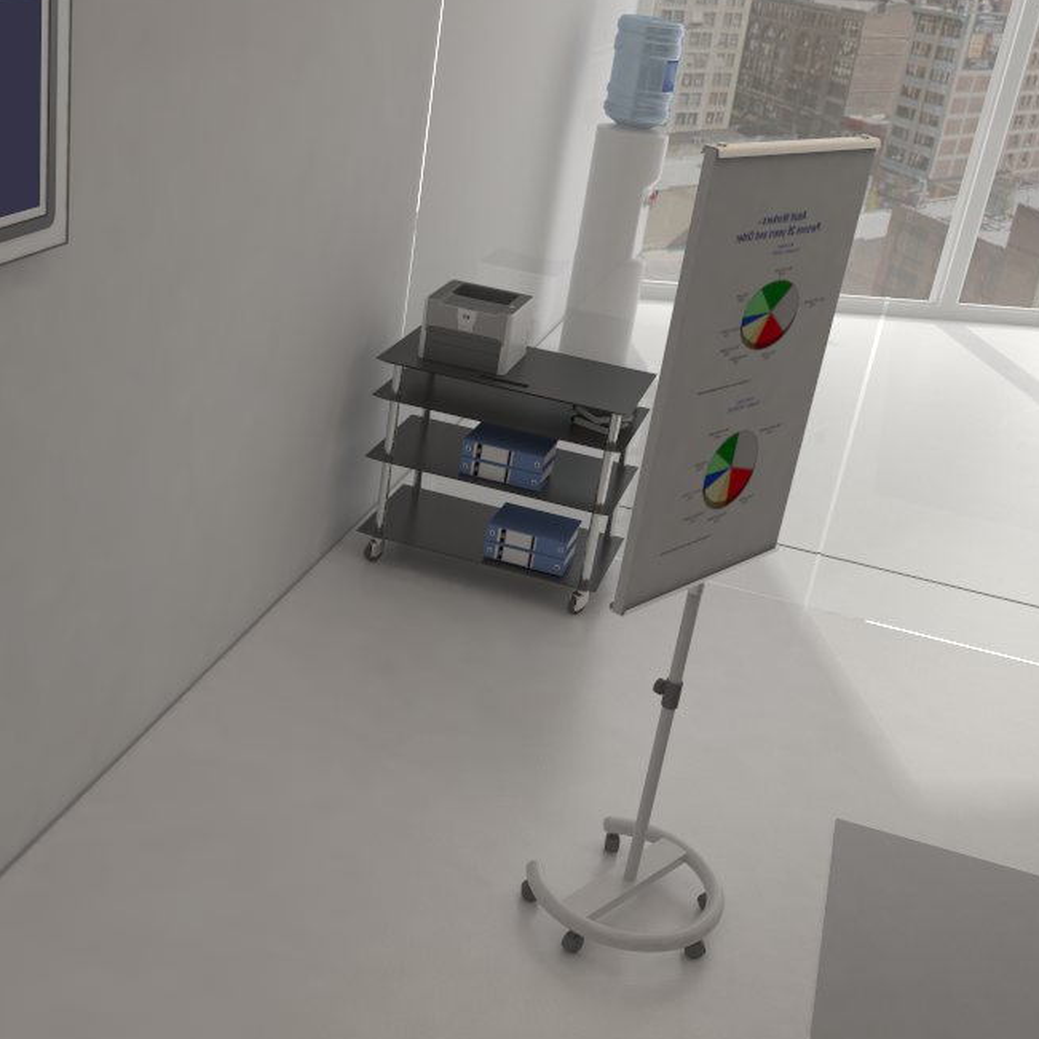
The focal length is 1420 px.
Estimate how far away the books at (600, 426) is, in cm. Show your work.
Edges: (574, 423), (628, 422)
True span ≈ 20.7 cm
Span in the image = √((628 − 574)² + (423 − 422)²) = 54 px
Depth = focal length × true span ÷ span in the image = 1420 × 20.7 ÷ 54 = 544.3 cm
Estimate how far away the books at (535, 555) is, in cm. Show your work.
Edges: (485, 540), (571, 562)
True span ≈ 34.9 cm
Span in the image = √((571 − 485)² + (562 − 540)²) = 89 px
Depth = focal length × true span ÷ span in the image = 1420 × 34.9 ÷ 89 = 556.8 cm
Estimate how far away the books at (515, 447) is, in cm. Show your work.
Edges: (465, 437), (554, 456)
True span ≈ 35.4 cm
Span in the image = √((554 − 465)² + (456 − 437)²) = 91 px
Depth = focal length × true span ÷ span in the image = 1420 × 35.4 ÷ 91 = 552.4 cm
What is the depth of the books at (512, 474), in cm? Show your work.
Edges: (460, 471), (550, 475)
True span ≈ 35.4 cm
Span in the image = √((550 − 460)² + (475 − 471)²) = 90 px
Depth = focal length × true span ÷ span in the image = 1420 × 35.4 ÷ 90 = 558.5 cm
